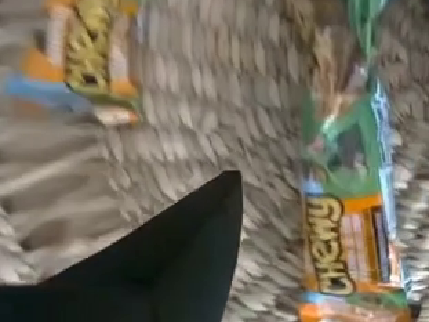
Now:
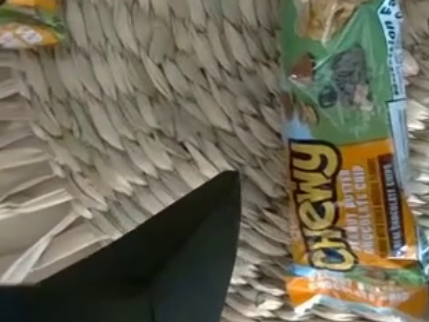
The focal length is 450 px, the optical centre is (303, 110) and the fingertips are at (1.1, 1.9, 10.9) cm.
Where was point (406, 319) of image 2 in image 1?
out of view
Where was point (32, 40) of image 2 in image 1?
[121, 118]
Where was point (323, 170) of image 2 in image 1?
[330, 217]
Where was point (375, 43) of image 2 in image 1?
[369, 124]
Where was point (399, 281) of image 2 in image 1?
[387, 304]
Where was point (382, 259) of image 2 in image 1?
[375, 285]
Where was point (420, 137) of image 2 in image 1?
[404, 194]
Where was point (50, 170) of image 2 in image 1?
[119, 215]
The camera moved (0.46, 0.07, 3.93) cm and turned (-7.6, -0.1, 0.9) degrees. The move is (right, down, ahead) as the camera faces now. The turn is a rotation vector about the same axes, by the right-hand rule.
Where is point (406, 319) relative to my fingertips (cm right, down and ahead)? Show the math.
In image 1: out of view, so can't triangulate
Depth by eye ~ 11.1 cm
Right of the camera = (x - centre x) * depth / focal length = (406 - 303) * 11.1 / 450 = 2.5 cm
Down from the camera = (y - centre y) * depth / focal length = (319 - 110) * 11.1 / 450 = 5.2 cm
From the fingertips = (right, down, depth) - fingertips = (2.5, 5.2, 11.1) - (1.1, 1.9, 10.9) = (1.4, 3.3, 0.2) cm
Between the fingers? no
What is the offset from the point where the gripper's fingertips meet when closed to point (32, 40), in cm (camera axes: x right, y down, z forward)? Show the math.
In image 1: (121, 118)
Lens distortion: small
Without the rotation = (121, 118) rotated by (7.6, 0.1, -0.9) degrees = (120, 61)
Shift in x = 120 - 32 = 88 px
Pixels from centre = 120 - 303 = -183 px
Depth = (focal length * move right - pixels from centre * move ahead) / shift = (450 * 0.46 - (-183) * 3.93) / 88 = (207 - (-719.19)) / 88 = 926.19 / 88 = 10.5 cm
Right of the camera = (x - centre x) * depth / focal length = (32 - 303) * 10.5 / 450 = -6.3 cm
Down from the camera = (y - centre y) * depth / focal length = (40 - 110) * 10.5 / 450 = -1.6 cm
From the fingertips = (right, down, depth) - fingertips = (-6.3, -1.6, 10.5) - (1.1, 1.9, 10.9) = (-7.4, -3.5, -0.4) cm
Between the fingers? no
